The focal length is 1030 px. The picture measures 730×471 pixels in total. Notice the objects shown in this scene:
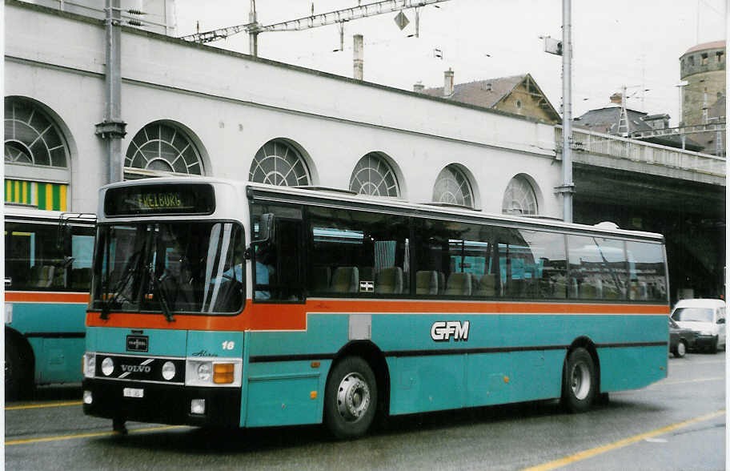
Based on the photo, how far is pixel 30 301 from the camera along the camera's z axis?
14.4 meters

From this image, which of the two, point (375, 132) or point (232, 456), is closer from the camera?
point (232, 456)

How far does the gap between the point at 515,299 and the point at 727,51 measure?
6.53m

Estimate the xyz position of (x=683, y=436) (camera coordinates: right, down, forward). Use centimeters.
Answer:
(372, 234, 1207)

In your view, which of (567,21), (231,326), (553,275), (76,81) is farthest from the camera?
(567,21)

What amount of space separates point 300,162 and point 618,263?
13.8 m

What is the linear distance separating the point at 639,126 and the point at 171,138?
1231 inches

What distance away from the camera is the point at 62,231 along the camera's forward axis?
47.3 feet

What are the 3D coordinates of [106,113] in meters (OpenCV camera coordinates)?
(-5.51, -2.60, 22.00)

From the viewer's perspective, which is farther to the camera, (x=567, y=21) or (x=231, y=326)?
(x=567, y=21)

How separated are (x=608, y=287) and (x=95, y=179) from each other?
11983 mm

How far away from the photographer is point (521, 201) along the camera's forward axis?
36.6m

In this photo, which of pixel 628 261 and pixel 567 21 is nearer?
pixel 628 261

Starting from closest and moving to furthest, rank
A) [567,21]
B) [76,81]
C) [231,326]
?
[231,326], [76,81], [567,21]

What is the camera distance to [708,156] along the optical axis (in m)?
44.5

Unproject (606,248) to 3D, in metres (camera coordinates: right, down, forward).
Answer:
(3.60, 0.20, 15.41)

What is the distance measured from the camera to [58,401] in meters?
14.6

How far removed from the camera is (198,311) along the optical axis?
31.4ft

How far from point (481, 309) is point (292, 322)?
3.44m

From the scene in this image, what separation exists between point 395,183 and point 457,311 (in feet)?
61.9

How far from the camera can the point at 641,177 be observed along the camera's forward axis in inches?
1618

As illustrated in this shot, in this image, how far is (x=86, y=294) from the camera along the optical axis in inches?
586

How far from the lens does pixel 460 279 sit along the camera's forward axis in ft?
41.3
